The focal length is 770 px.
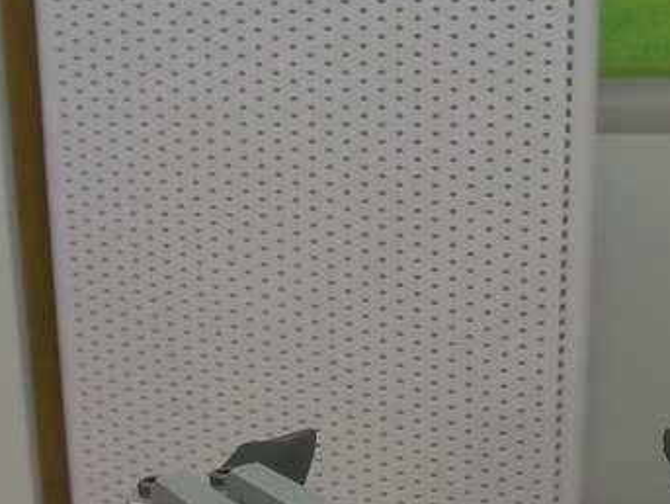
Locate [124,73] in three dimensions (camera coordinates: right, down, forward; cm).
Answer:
(-20.4, -17.5, 79.9)

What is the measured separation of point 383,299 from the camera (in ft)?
2.46

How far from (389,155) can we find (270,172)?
0.12 m

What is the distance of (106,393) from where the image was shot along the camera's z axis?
0.85 meters

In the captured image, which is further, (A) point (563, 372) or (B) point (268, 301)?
(B) point (268, 301)

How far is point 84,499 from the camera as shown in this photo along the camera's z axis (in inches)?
34.71

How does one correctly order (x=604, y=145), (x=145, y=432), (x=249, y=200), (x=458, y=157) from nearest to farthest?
(x=458, y=157)
(x=249, y=200)
(x=145, y=432)
(x=604, y=145)

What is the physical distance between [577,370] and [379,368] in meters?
0.19

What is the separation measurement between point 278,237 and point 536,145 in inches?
10.46

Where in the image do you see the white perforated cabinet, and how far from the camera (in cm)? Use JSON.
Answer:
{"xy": [303, 200], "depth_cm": 76.1}

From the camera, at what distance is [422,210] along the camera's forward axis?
2.388ft

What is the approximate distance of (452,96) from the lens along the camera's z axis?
707 millimetres

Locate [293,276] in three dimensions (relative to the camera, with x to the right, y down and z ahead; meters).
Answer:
(-0.038, 0.025, 0.775)

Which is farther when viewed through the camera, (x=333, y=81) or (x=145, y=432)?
(x=145, y=432)

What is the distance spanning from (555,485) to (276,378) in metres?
0.30

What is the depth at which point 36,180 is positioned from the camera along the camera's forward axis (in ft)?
2.95

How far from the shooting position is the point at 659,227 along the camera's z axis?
3.765 ft

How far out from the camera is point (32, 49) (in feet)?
2.91
